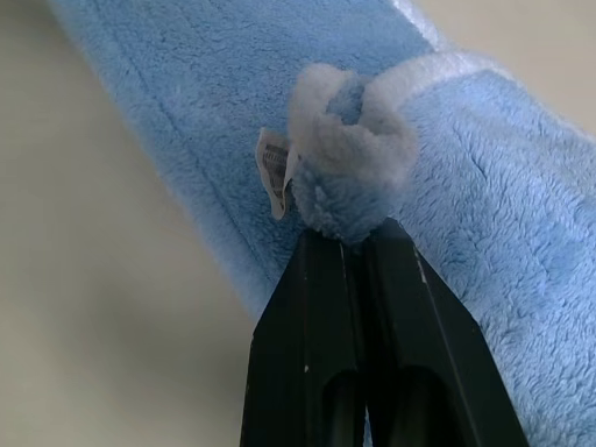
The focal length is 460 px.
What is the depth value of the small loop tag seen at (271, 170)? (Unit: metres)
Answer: Roughly 0.095 m from the viewpoint.
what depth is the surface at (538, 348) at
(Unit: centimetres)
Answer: I'd say 9.3 cm.
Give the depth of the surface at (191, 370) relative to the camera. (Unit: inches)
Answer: Roughly 4.1 in from the viewpoint.
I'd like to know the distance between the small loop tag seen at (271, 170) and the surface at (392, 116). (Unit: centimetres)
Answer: Best guess: 2.7 cm.
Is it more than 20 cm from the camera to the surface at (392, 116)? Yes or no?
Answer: no
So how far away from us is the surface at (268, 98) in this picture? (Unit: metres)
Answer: Maybe 0.118 m.
